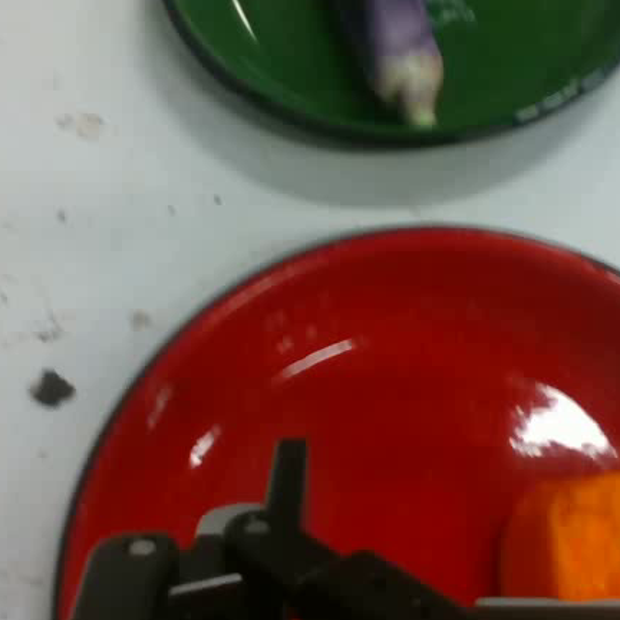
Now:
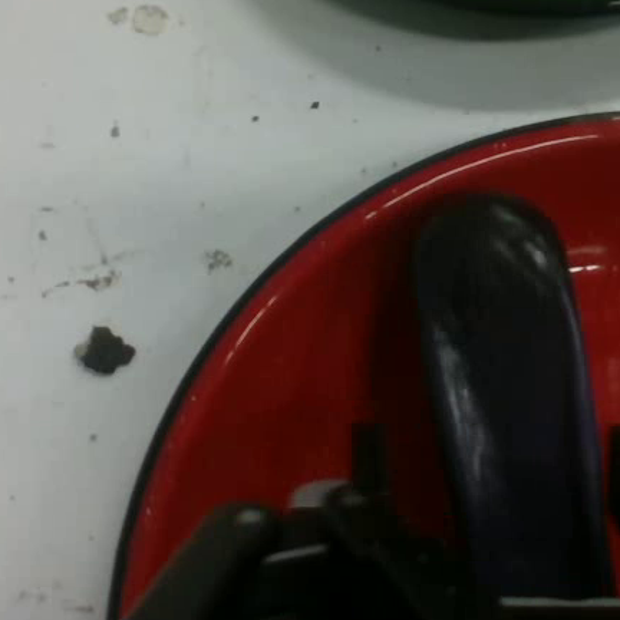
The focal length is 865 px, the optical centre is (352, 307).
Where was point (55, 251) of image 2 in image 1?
[13, 311]
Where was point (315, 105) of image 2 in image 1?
[217, 199]
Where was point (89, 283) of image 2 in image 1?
[40, 336]
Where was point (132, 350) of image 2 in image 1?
[73, 389]
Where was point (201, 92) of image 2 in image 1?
[130, 186]
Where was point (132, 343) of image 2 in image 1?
[73, 384]
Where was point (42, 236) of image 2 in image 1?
[3, 297]
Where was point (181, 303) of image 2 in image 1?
[111, 353]
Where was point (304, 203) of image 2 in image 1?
[208, 276]
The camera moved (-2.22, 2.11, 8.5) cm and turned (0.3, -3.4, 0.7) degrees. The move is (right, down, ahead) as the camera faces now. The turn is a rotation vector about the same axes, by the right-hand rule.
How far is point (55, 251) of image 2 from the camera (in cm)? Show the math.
Match in image 1: (13, 311)
Lens distortion: small
Corrected for the turn = (13, 311) rotated by (-0.3, 3.4, -0.7) degrees = (71, 319)
Disparity in y = 319 - 251 = 68 px
Pixels from centre = 319 - 307 = 12 px
Depth = (focal length × move down - pixels from centre × move ahead) / disparity = (865 × 2.11 - 12 × 8.5) / 68 = (1825.15 - 102) / 68 = 1723.15 / 68 = 25.3 cm
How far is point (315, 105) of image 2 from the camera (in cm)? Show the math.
Match in image 1: (217, 199)
Lens distortion: small
Corrected for the turn = (217, 199) rotated by (-0.3, 3.4, -0.7) degrees = (268, 206)
Disparity in y = 206 - 105 = 101 px
Pixels from centre = 206 - 307 = -101 px
Depth = (focal length × move down - pixels from centre × move ahead) / disparity = (865 × 2.11 - (-101) × 8.5) / 101 = (1825.15 - (-858.5)) / 101 = 2683.65 / 101 = 26.6 cm
